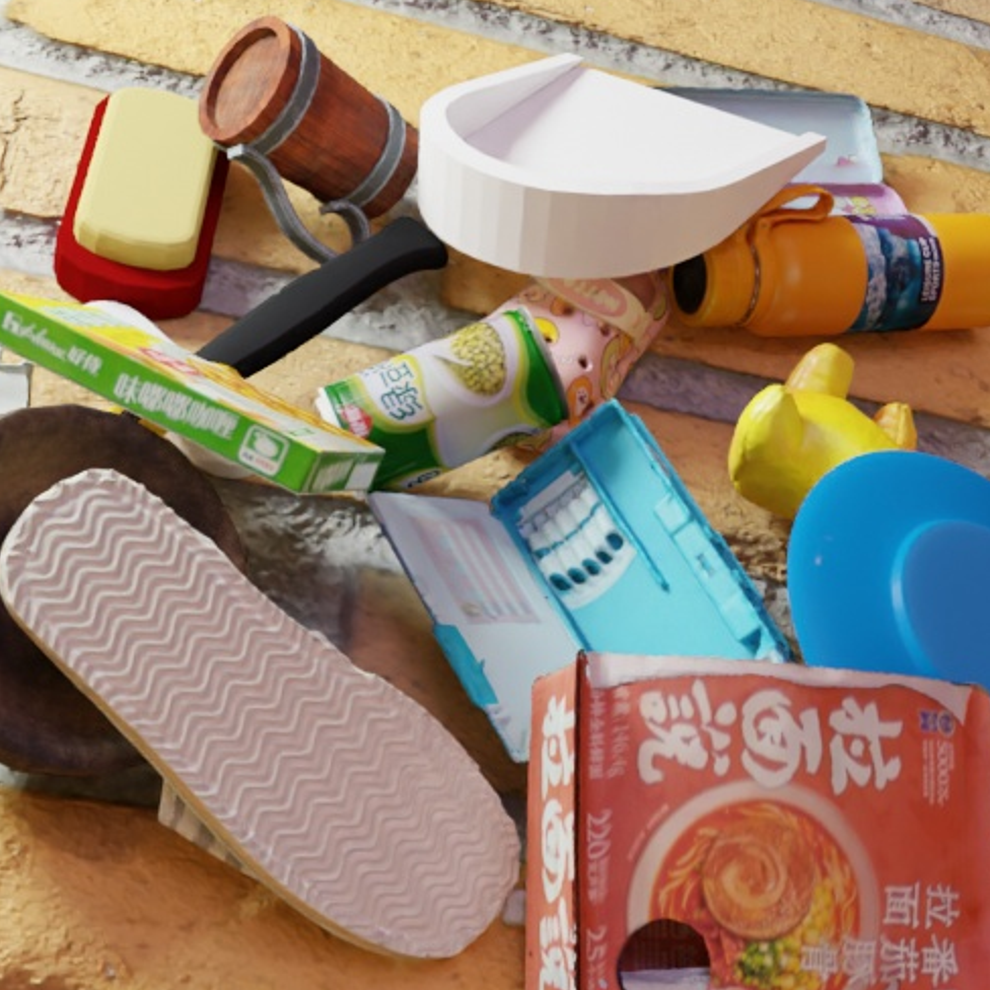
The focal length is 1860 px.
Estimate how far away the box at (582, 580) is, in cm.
94.1
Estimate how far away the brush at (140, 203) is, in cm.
106.7
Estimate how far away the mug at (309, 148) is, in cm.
108.7
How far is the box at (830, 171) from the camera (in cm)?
126.4
